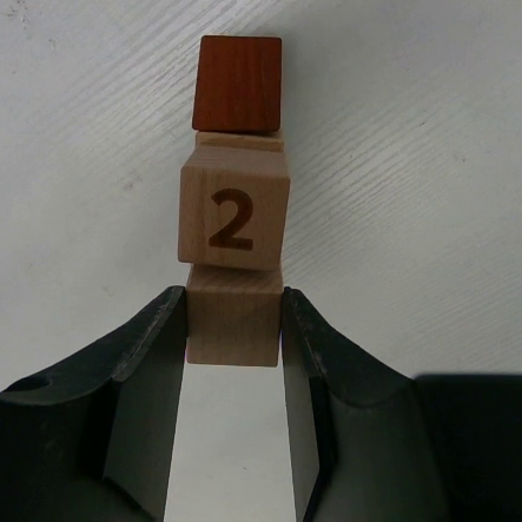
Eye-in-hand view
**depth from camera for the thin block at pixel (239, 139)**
Approx. 15.0 cm

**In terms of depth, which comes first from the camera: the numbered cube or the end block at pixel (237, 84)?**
The numbered cube

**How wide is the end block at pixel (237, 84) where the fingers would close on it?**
Approx. 2.9 cm

